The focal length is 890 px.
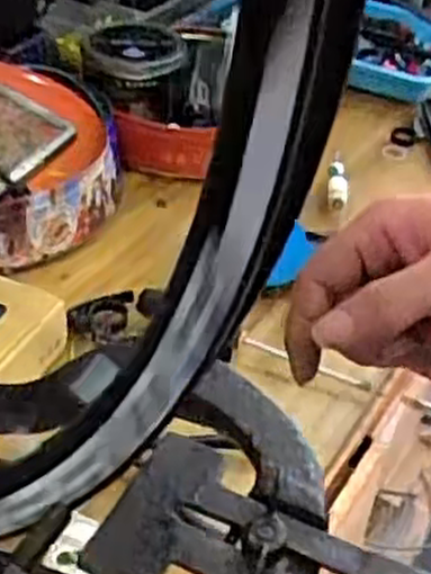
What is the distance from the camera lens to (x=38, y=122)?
972mm

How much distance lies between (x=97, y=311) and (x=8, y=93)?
302mm

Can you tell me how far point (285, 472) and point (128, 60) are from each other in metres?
0.881

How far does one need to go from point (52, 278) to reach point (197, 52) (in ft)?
1.310

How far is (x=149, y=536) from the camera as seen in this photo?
0.234 meters

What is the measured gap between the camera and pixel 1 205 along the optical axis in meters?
0.834

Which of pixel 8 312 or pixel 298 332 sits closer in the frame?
pixel 298 332

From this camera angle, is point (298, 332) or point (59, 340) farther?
point (59, 340)

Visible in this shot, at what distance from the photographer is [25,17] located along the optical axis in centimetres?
117.2

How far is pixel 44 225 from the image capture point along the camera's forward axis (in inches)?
33.94

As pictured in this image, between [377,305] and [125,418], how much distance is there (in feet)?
0.559

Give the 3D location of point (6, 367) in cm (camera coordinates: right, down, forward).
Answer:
(-17.5, 6.7, 74.3)

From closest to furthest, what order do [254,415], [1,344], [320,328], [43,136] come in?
[254,415] < [320,328] < [1,344] < [43,136]

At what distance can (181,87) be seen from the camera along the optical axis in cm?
108.2

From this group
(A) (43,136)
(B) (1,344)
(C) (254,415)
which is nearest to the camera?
(C) (254,415)

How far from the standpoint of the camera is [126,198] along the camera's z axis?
97.6 centimetres

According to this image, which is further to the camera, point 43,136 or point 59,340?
point 43,136

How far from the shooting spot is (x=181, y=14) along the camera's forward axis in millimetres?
1331

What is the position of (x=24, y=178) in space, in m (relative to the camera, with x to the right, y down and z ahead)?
(-0.194, -0.110, 0.899)

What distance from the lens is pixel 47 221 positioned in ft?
2.826

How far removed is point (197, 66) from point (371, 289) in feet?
2.617

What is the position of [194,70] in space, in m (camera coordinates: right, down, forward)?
(-0.027, -0.268, 1.099)

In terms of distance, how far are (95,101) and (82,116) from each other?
2.86 inches
